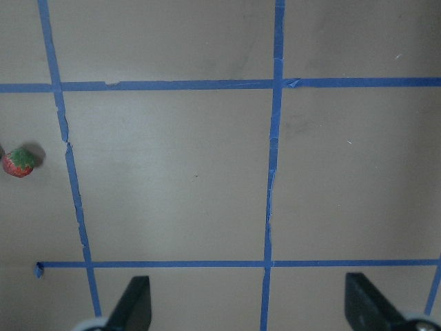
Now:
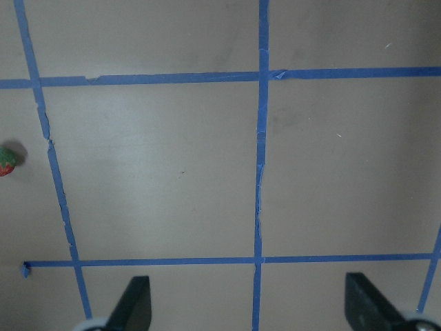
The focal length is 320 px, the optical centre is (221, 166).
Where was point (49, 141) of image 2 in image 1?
[68, 143]
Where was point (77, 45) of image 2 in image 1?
[98, 52]
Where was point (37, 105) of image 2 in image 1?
[57, 108]
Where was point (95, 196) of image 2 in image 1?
[110, 198]
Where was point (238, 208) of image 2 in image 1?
[249, 212]
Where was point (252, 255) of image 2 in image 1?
[262, 259]
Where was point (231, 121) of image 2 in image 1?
[244, 126]
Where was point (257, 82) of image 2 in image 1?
[271, 90]
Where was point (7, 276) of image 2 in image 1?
[20, 277]
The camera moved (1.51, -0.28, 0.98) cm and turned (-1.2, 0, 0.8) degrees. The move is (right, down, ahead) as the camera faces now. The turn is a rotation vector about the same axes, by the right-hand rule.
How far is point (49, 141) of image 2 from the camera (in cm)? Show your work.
In image 1: (68, 143)
Lens distortion: small
With the camera's turn undone = (68, 143) rotated by (1.2, 0, -0.8) degrees = (67, 138)
Parallax in x = 67 − 49 = 18 px
Pixels from centre = 67 − 221 = -154 px
Depth = (focal length × move right − pixels from centre × move ahead) ÷ parallax = (320 × 1.51 − (-154) × 0.98) ÷ 18 = (483.2 − (-150.92)) ÷ 18 = 634.12 ÷ 18 = 35.2 cm
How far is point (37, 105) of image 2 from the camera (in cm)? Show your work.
In image 1: (57, 108)
Lens distortion: small
With the camera's turn undone = (57, 108) rotated by (1.2, 0, -0.8) degrees = (56, 103)
Parallax in x = 56 − 37 = 19 px
Pixels from centre = 56 − 221 = -165 px
Depth = (focal length × move right − pixels from centre × move ahead) ÷ parallax = (320 × 1.51 − (-165) × 0.98) ÷ 19 = (483.2 − (-161.7)) ÷ 19 = 644.9 ÷ 19 = 33.9 cm
